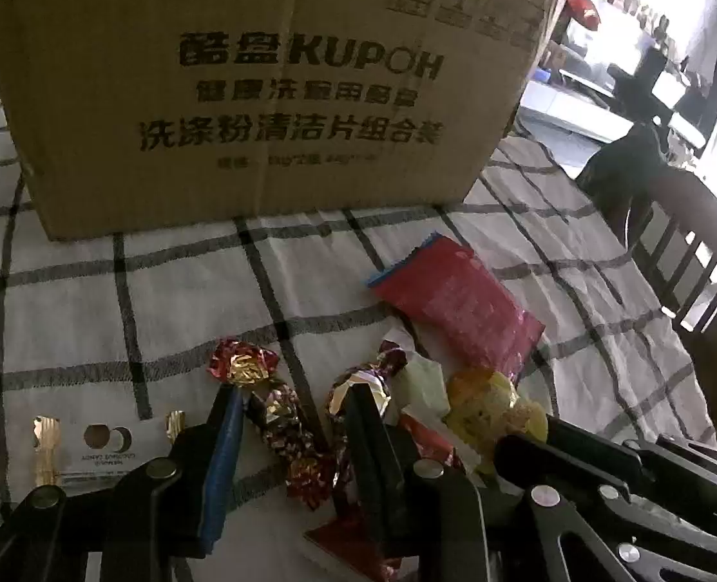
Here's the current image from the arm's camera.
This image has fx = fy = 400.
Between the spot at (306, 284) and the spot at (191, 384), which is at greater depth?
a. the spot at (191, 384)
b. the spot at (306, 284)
b
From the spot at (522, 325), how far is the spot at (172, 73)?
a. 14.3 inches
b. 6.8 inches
b
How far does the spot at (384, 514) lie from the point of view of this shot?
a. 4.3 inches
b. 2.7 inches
b
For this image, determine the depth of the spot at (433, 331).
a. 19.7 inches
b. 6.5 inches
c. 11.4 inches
b
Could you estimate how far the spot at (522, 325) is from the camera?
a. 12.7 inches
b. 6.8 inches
b
